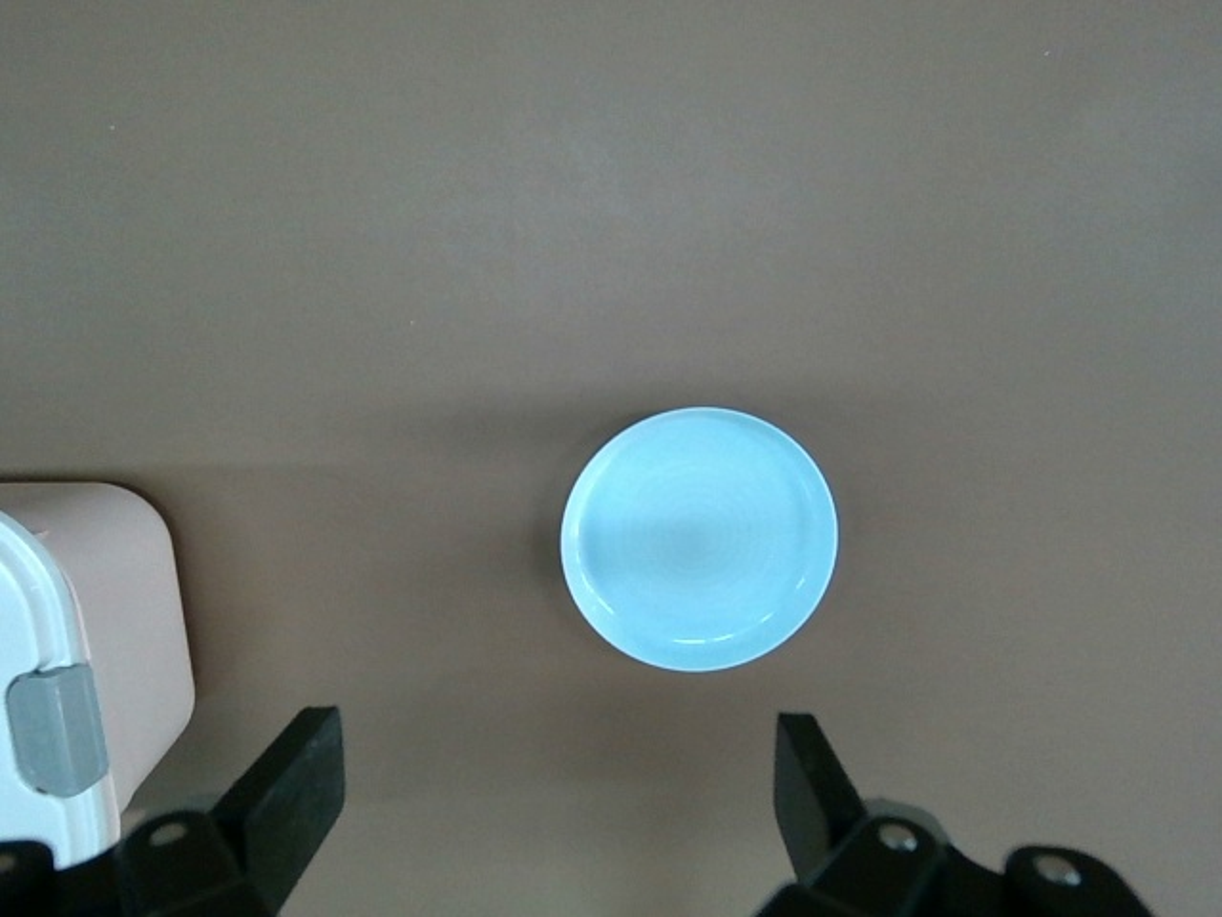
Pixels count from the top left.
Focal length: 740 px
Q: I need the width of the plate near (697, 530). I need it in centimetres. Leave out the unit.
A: 18.5
